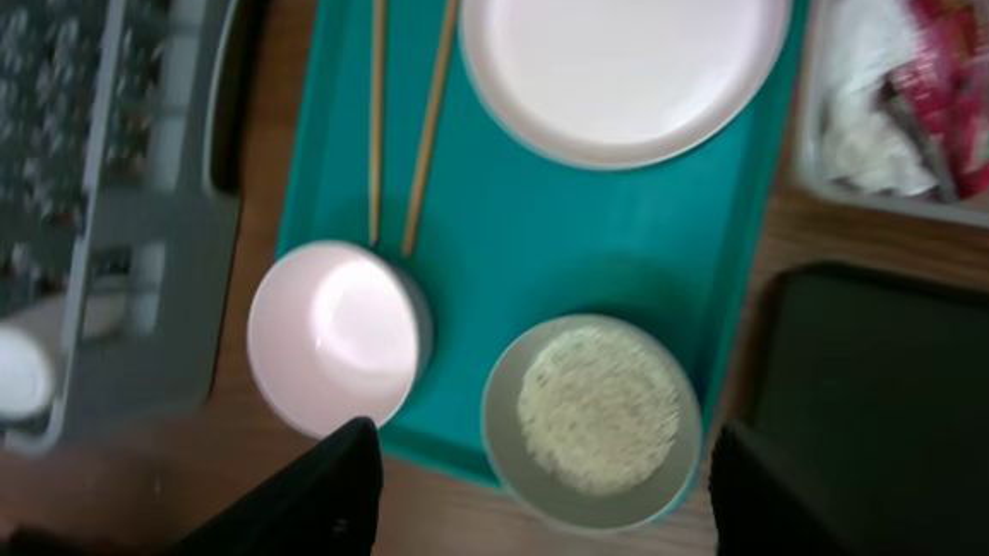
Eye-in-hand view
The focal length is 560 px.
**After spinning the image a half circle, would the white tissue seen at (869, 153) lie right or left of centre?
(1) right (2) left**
2

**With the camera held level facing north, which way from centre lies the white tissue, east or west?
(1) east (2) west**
1

